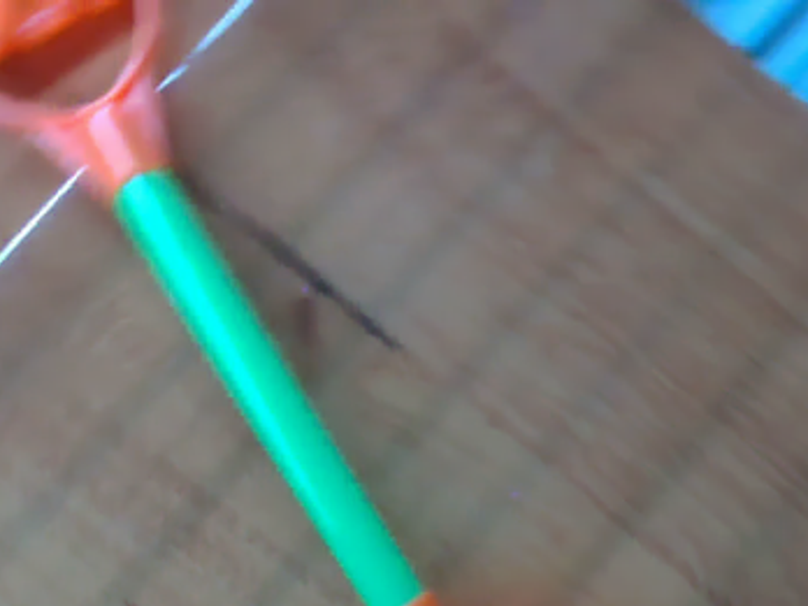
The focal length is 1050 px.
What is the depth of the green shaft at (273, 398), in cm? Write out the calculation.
True size ≈ 16.9 cm
Opposite edges: (135, 180), (403, 604)
Size in the image = sqrt((403 - 135)^2 + (604 - 180)^2) = 502 px
Distance from the camera = focal length * true size / size in the image = 1050 * 16.9 / 502 = 35.3 cm
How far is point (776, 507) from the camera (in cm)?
38.2
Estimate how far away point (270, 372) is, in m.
0.35
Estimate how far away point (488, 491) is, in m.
0.38
